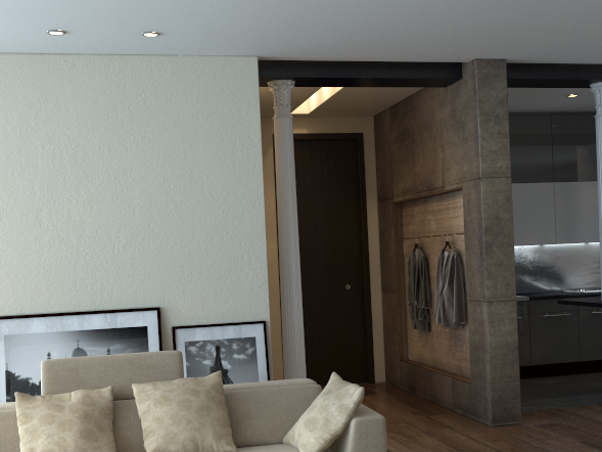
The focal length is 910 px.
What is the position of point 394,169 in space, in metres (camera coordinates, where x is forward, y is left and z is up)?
(9.55, -0.98, 0.60)

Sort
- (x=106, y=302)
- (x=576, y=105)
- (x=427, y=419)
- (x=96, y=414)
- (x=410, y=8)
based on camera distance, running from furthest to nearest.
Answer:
(x=576, y=105)
(x=427, y=419)
(x=106, y=302)
(x=410, y=8)
(x=96, y=414)

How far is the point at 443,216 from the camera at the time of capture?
8473mm

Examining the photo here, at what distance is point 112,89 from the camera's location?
675 cm

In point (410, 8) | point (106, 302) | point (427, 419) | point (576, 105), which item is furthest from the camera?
point (576, 105)

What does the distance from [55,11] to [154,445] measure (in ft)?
8.71

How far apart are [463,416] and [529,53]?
312 cm

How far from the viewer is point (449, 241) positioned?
26.8 ft

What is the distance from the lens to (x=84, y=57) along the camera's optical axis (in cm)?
672

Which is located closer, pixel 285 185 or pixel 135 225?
pixel 135 225

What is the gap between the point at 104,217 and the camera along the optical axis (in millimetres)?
6702

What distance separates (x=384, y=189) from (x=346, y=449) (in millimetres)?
5392

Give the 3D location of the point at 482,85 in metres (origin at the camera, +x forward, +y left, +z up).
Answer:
(7.35, -1.48, 1.14)

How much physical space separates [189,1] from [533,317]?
586 centimetres

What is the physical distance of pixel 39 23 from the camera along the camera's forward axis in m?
5.85

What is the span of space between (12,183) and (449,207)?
150 inches

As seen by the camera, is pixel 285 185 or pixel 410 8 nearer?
pixel 410 8

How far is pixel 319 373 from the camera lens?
1004 cm

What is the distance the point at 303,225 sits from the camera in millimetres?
10078

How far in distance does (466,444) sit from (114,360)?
2.84 m

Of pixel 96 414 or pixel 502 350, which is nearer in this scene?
pixel 96 414

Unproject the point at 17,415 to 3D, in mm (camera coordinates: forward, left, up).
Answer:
(4914, 1515, -1018)

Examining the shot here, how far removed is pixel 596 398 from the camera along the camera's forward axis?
27.3 ft
